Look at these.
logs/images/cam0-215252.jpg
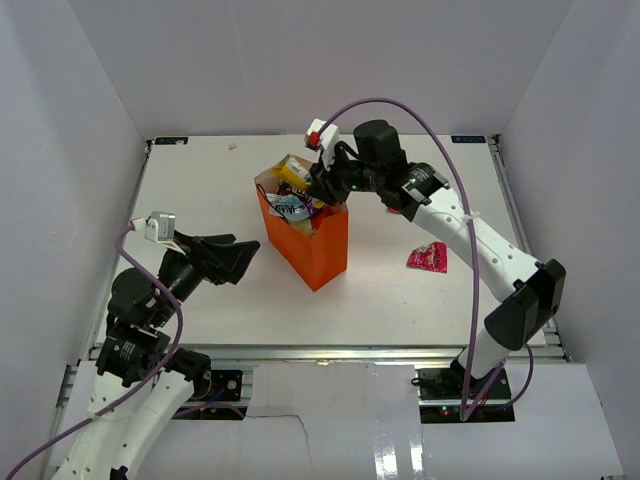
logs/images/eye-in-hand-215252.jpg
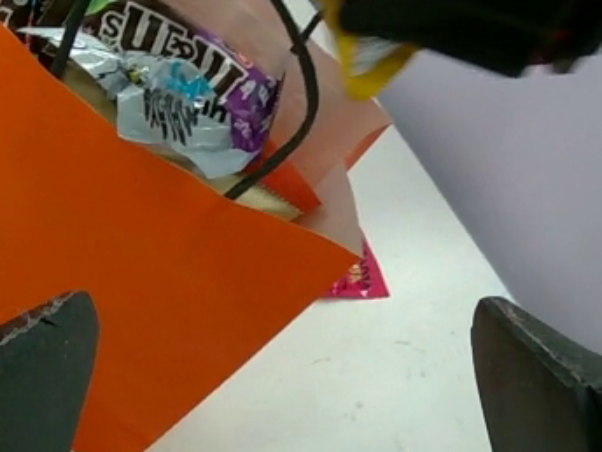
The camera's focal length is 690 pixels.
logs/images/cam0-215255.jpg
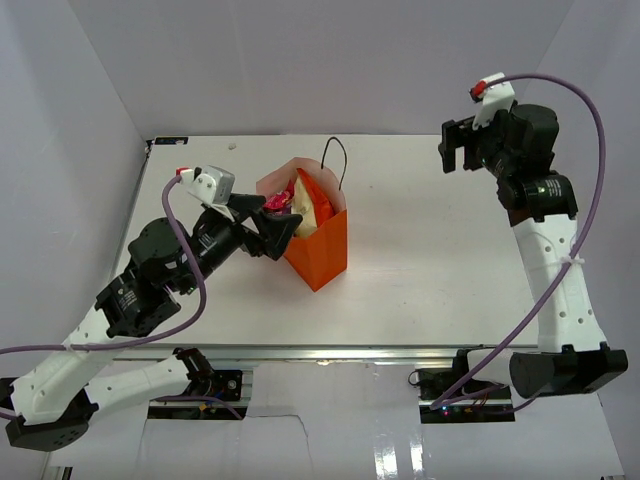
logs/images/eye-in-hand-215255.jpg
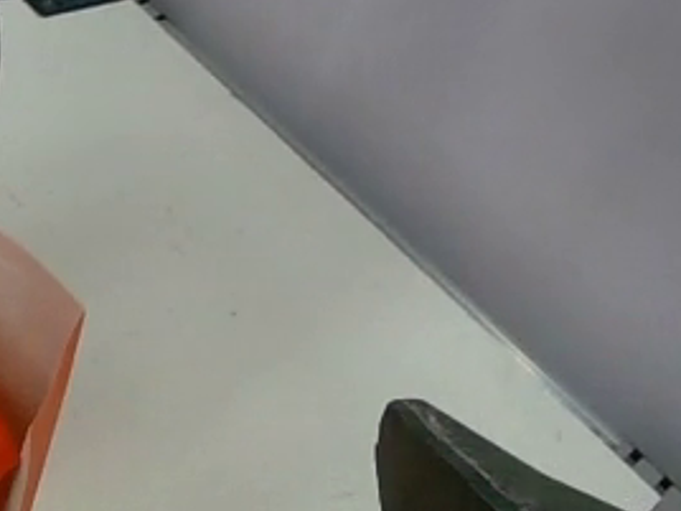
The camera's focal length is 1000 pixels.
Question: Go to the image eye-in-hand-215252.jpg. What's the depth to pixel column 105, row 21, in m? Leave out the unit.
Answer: 0.309

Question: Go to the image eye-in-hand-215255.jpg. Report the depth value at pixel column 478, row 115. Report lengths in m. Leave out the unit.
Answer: 0.867

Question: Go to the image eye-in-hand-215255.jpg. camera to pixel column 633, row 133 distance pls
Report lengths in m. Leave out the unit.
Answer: 0.797

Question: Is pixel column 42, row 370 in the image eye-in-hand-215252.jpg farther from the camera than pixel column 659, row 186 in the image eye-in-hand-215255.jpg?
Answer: no

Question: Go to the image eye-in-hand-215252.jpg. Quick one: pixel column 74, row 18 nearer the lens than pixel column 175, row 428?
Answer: yes

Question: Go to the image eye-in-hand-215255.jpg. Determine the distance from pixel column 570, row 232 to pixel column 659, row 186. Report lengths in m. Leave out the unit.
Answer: 0.080

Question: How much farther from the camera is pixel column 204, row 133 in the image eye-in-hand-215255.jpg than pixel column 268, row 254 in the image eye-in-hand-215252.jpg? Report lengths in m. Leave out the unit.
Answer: 0.616

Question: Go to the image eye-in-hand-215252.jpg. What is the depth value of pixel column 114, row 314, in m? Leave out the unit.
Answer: 0.324

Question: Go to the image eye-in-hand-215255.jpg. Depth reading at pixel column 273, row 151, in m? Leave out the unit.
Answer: 0.913

